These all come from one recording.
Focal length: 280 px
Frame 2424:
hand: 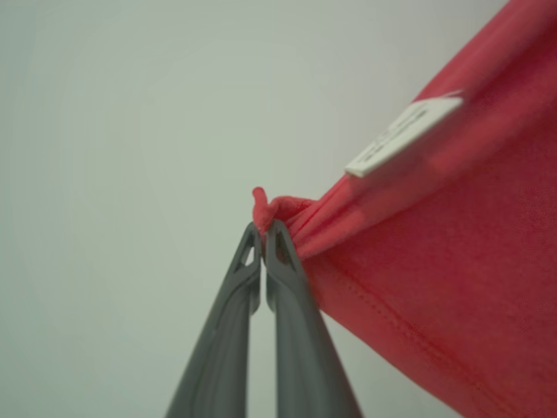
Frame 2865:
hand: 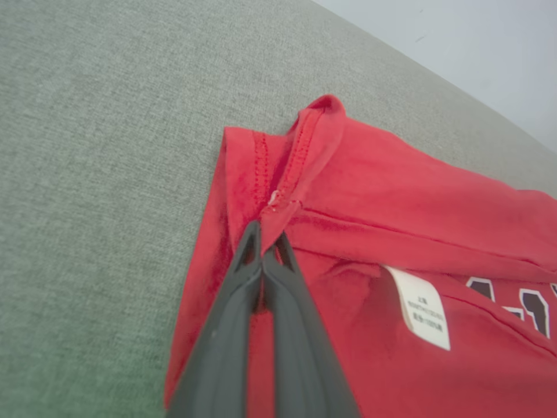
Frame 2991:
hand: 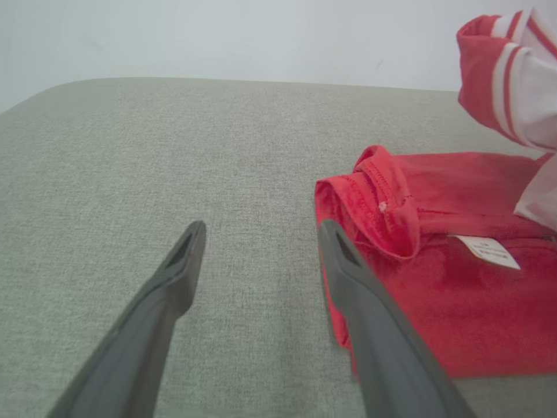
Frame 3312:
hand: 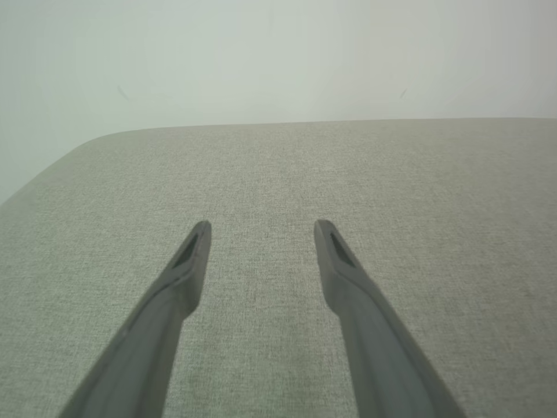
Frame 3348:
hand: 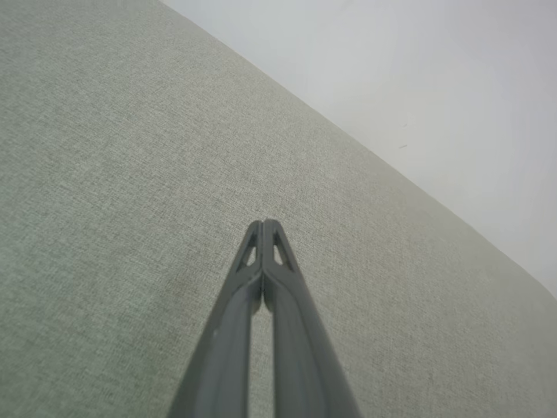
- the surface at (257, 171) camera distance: 23.1 centimeters
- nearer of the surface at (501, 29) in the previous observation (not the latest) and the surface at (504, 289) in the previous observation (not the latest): The surface at (504, 289) in the previous observation (not the latest)
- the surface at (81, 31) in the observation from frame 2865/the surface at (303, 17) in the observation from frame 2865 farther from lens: The surface at (303, 17) in the observation from frame 2865
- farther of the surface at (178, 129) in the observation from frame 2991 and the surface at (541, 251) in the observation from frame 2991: The surface at (178, 129) in the observation from frame 2991
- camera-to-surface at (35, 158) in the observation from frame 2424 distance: 36.8 centimeters
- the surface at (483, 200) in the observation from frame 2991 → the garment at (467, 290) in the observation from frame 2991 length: 7.0 centimeters
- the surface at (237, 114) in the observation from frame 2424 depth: 41.0 centimeters
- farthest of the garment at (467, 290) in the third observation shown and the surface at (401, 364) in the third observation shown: The garment at (467, 290) in the third observation shown
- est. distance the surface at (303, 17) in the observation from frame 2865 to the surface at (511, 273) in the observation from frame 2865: 26.5 centimeters
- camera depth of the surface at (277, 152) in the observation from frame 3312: 34.1 centimeters
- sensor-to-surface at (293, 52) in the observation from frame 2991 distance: 59.5 centimeters
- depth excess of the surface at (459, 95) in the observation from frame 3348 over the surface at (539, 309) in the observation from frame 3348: 11.4 centimeters
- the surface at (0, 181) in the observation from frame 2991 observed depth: 21.0 centimeters
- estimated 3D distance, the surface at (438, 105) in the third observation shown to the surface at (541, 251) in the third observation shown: 26.6 centimeters
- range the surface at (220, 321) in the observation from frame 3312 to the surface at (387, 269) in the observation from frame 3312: 11.8 centimeters
